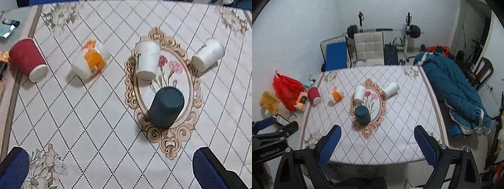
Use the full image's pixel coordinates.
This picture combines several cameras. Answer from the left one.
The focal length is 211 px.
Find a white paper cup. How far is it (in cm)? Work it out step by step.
Position in the image: (148, 60)
Opposite edges: (147, 39), (149, 82)
Span in the image = √((149 − 147)² + (82 − 39)²) = 43 px
Actual span ≈ 11.1 cm
Distance = focal length × actual span / span in the image = 211 × 11.1 / 43 = 54.5 cm
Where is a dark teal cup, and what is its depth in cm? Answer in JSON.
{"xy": [166, 107], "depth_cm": 41.2}
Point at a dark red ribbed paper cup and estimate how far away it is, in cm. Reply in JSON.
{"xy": [28, 59], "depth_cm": 52.6}
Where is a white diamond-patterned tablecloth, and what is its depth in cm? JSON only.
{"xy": [94, 129], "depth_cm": 49.7}
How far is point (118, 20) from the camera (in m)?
0.673
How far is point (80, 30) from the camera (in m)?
0.655
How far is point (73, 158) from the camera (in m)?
0.464
